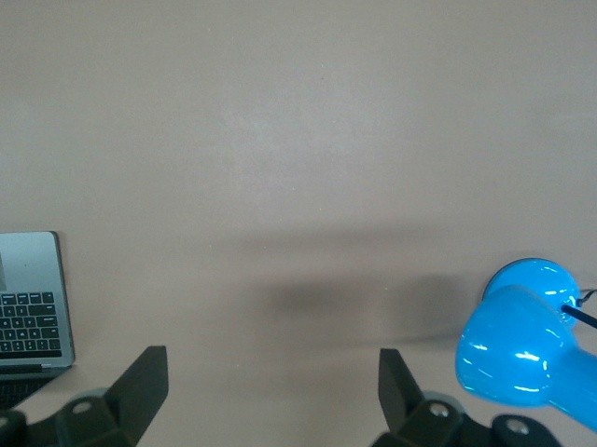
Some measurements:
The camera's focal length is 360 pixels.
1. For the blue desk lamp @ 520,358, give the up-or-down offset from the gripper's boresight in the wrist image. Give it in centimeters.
Moving 6.2 centimeters down aligns it.
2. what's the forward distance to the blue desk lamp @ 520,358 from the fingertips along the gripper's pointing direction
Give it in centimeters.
11.7 centimeters from the fingertips.
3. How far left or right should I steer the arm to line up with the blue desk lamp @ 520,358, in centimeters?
19.0 centimeters to the right or so.
